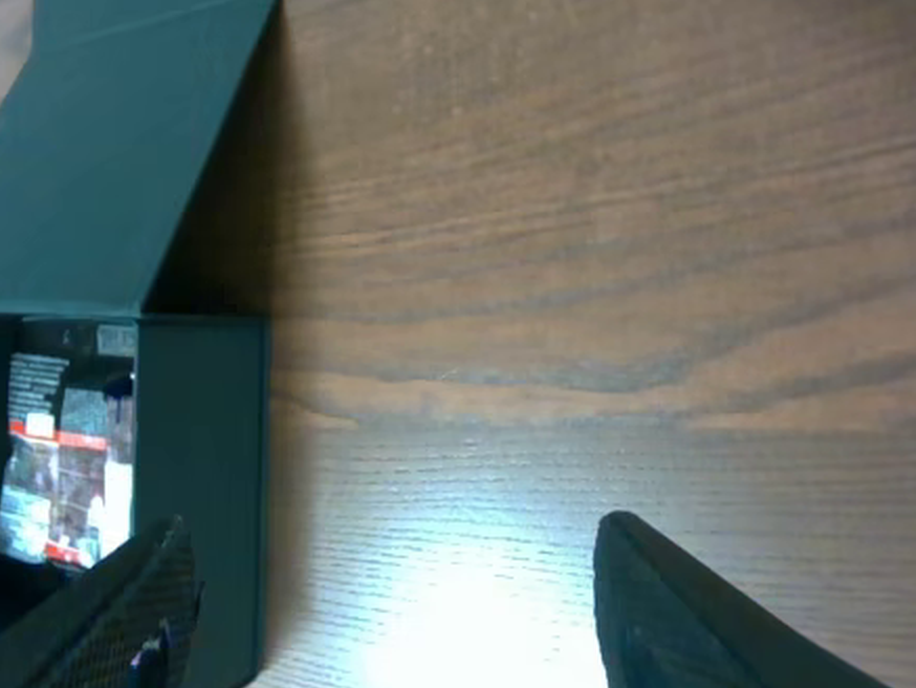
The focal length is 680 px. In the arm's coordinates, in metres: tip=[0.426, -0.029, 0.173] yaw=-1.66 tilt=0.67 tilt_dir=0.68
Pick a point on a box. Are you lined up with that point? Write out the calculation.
Box: at (49, 240)
Going straight down, the gripper lands at: (623, 427)
Offset right in the picture ≈ -0.247 m
Offset up in the picture ≈ 0.078 m
Picture right, in the arm's axes = (cos(yaw), sin(yaw)) = (cos(-1.66), sin(-1.66)) = (-0.089, -0.996)
Picture up, in the arm's axes = (-sin(yaw), cos(yaw)) = (0.996, -0.089)
Move = offset right × picture right + offset up × picture up = -0.247 × (-0.089, -0.996) + 0.078 × (0.996, -0.089) = (0.100, 0.239) m
Goal = tip + move = (0.426, -0.029) + (0.100, 0.239) = (0.526, 0.210) m
Length of the move = √(0.100² + 0.239²) = 0.259 m
Lined up (within 0.02 m)? 0.259 ≥ 0.02, so no
